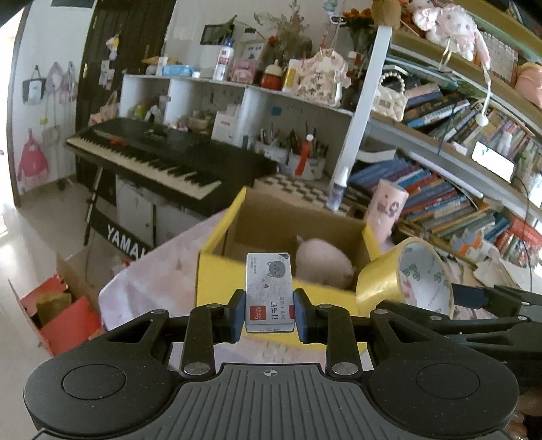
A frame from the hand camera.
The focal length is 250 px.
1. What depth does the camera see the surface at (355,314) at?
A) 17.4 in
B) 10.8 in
B) 10.8 in
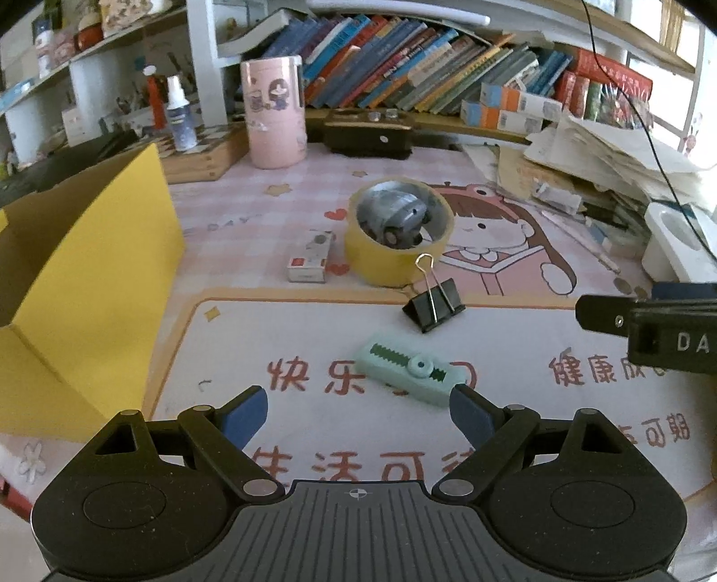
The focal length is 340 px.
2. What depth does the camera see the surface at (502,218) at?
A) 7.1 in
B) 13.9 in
B) 13.9 in
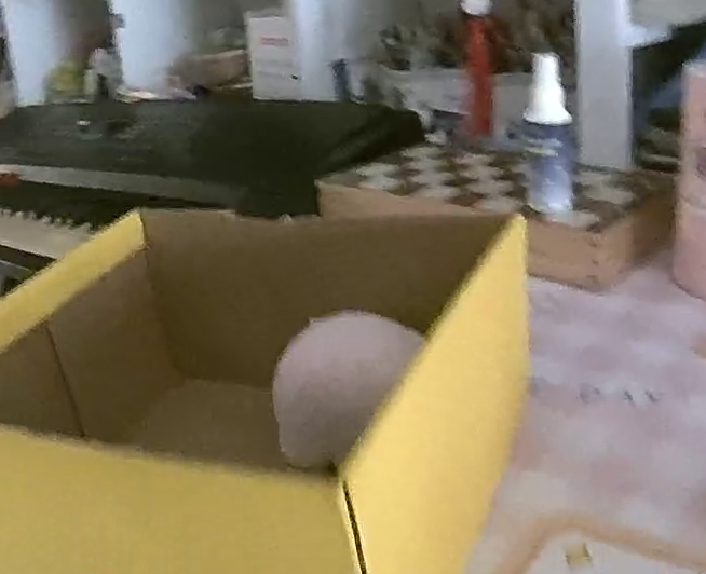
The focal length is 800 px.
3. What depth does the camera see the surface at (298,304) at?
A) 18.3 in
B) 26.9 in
A) 18.3 in
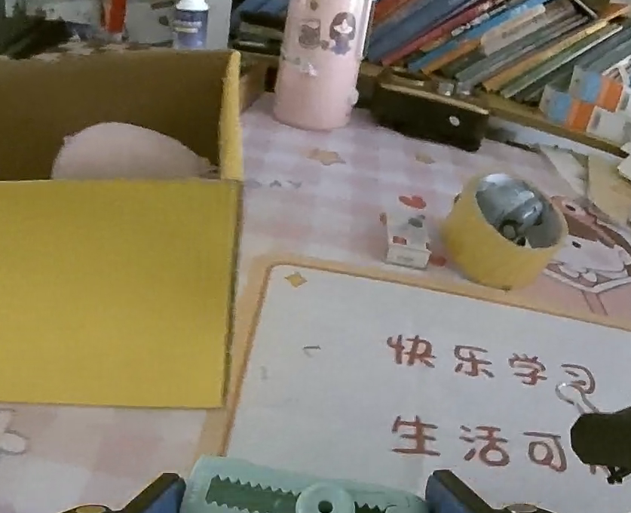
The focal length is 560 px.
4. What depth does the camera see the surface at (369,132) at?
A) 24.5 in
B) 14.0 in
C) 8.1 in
A) 24.5 in
